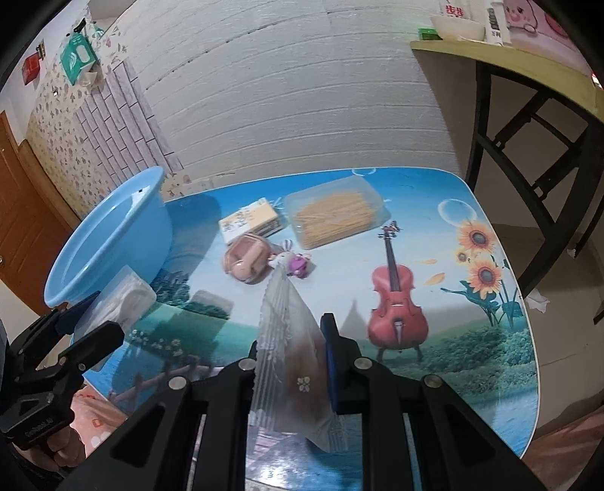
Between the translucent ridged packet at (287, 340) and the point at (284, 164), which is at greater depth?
point at (284, 164)
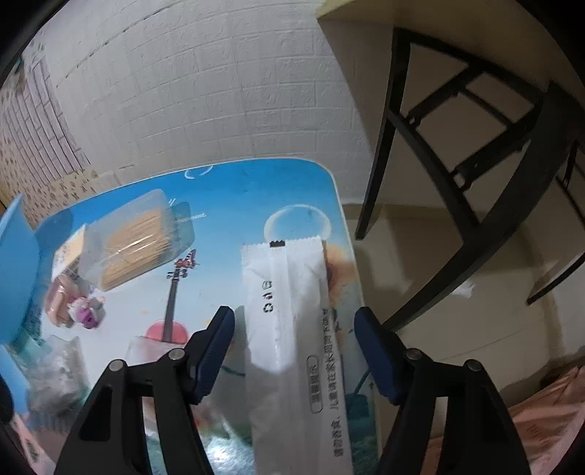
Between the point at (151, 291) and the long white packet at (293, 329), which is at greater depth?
point at (151, 291)
